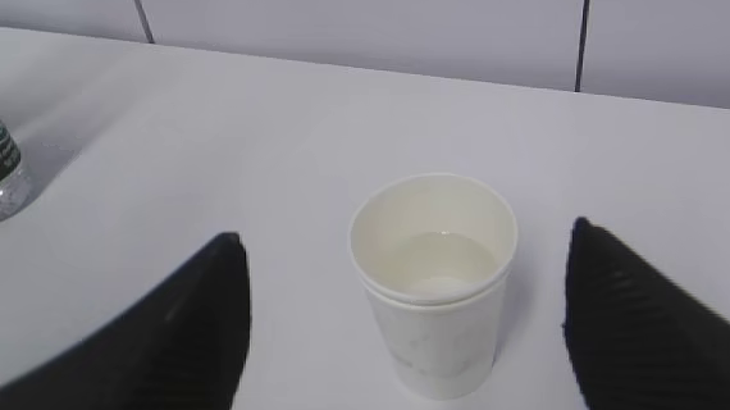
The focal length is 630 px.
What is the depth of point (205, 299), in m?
0.096
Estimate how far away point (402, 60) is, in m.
0.542
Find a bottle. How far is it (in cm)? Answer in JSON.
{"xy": [16, 182], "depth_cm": 42.7}
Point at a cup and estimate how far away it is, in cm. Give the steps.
Location: (433, 238)
Endpoints: (404, 382), (445, 175)
Span in the image = √((445 - 404)² + (382 - 175)²) = 211 px
Physical span ≈ 10.0 cm
Distance from the camera = focal length × physical span / span in the image = 630 × 10.0 / 211 = 29.9 cm
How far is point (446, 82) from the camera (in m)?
0.506
